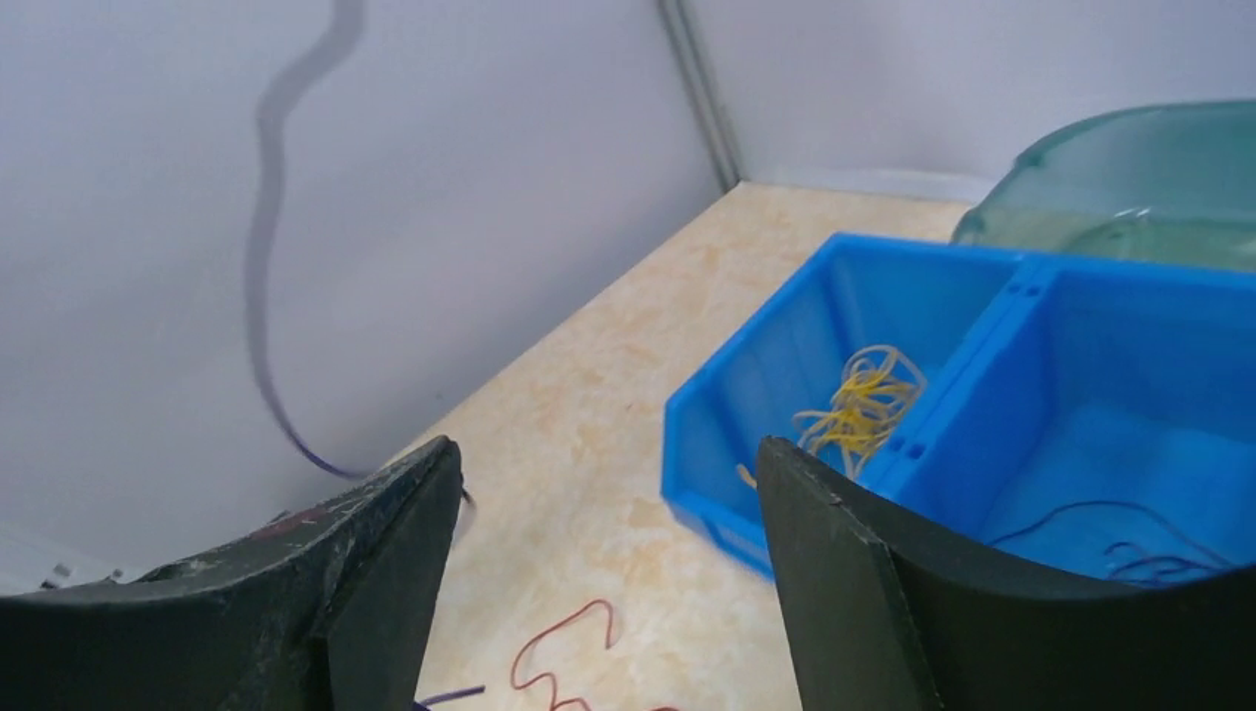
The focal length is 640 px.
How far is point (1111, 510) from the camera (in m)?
0.364
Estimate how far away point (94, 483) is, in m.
0.609
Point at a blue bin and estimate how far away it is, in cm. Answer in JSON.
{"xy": [896, 292], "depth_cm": 47.6}
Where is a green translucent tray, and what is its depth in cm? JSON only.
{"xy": [1132, 185], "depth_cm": 52.9}
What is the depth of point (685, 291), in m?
0.743
